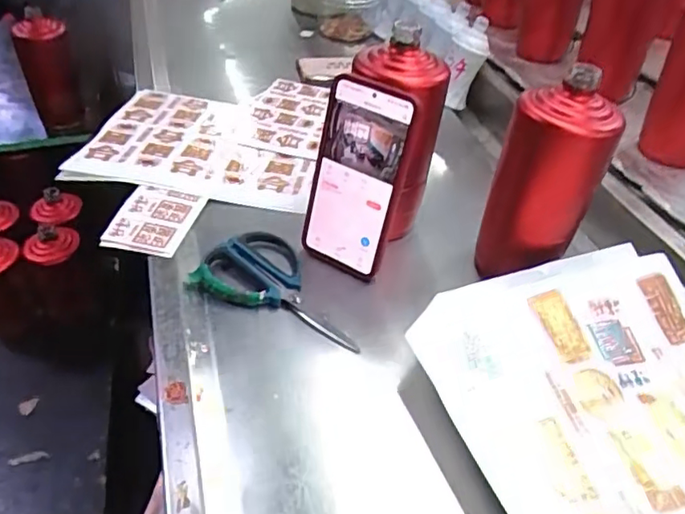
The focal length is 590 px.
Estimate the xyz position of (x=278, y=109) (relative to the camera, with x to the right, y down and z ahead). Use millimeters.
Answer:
(-88, -203, 804)

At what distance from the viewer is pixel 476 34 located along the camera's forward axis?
0.859 m

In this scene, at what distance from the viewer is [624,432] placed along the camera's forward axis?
421mm

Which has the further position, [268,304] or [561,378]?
[268,304]

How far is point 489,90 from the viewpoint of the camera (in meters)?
0.898

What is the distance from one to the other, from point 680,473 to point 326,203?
0.344m

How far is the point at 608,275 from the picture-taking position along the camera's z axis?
50.7 centimetres

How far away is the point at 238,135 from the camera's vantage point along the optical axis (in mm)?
726

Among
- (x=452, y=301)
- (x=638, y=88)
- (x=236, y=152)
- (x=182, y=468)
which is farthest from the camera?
(x=638, y=88)

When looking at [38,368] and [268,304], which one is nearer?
[268,304]

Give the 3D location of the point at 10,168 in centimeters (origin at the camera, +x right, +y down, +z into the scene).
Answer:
(-60.0, -16.0, 105.7)

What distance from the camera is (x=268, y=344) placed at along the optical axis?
0.473 metres

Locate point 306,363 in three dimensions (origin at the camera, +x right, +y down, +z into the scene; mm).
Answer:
(-28, 84, 460)

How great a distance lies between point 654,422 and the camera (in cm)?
43.2

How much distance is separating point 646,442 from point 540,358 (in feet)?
0.298

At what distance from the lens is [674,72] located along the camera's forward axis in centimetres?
64.5

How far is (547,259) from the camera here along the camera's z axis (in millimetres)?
510

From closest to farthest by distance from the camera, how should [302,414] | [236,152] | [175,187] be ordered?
[302,414]
[175,187]
[236,152]

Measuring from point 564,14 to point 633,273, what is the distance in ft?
1.782

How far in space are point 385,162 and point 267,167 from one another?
0.226 metres

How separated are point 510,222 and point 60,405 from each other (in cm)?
68.9

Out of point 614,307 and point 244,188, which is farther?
point 244,188

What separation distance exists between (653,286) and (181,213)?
44.3 cm
